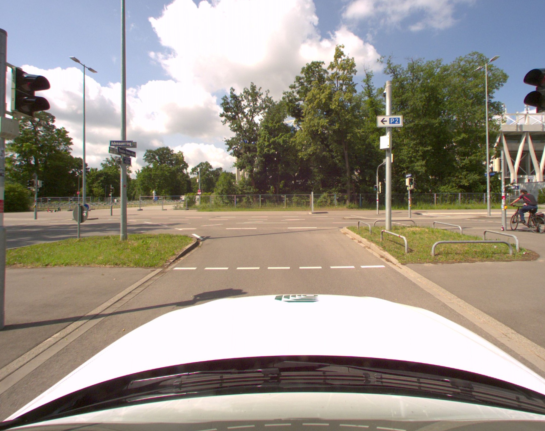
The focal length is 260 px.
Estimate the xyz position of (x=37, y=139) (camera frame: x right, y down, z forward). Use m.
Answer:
(-49.97, -16.33, 59.87)

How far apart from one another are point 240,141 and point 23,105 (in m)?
36.8

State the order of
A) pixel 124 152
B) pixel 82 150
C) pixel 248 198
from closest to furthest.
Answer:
pixel 124 152
pixel 82 150
pixel 248 198

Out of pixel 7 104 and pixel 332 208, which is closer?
pixel 7 104

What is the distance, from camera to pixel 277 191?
151ft

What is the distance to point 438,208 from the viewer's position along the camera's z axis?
3198cm

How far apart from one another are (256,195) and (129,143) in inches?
1306

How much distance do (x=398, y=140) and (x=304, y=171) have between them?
18094 millimetres

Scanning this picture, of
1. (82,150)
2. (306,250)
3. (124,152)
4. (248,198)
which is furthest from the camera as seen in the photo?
(248,198)

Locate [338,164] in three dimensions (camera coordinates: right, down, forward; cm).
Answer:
(958, -716, 3683)

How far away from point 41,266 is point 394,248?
8406mm

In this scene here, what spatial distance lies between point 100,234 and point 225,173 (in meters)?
29.5

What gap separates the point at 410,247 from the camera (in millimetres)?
6900

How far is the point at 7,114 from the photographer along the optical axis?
3341mm

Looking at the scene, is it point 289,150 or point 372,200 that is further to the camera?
point 372,200

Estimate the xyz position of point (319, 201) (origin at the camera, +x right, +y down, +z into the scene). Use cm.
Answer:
(684, -205, 3741)

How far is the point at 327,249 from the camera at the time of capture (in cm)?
768

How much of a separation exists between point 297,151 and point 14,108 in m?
40.9

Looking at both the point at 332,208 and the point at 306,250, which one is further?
the point at 332,208

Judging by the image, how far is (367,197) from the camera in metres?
38.9

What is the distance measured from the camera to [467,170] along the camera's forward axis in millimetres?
35836

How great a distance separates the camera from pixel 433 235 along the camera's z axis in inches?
341

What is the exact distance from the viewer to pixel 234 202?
3904cm
